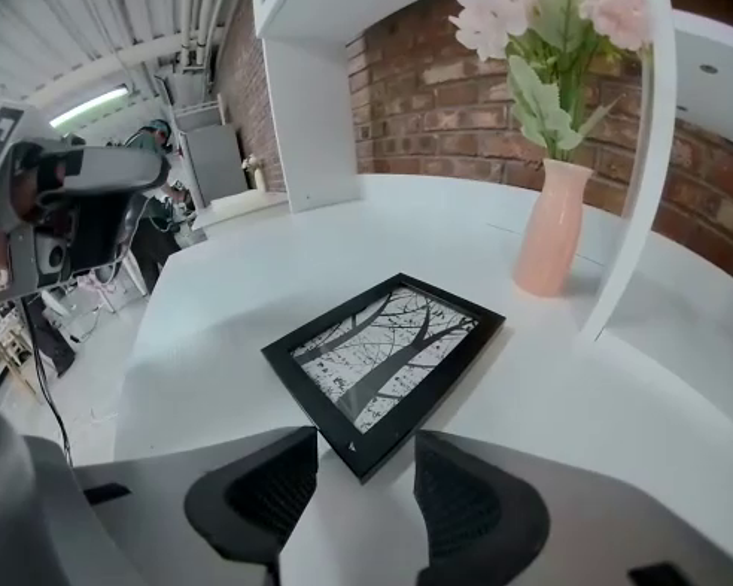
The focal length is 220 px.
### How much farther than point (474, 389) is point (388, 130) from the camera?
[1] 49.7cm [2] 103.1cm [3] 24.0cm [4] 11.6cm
[1]

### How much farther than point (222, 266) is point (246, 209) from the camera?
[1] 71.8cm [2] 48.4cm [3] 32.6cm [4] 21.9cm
[1]

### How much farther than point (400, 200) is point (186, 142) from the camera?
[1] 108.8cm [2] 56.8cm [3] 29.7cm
[1]

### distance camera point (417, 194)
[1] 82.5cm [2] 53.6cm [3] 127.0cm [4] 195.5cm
[2]

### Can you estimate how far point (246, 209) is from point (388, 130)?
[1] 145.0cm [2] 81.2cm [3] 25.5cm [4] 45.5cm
[2]

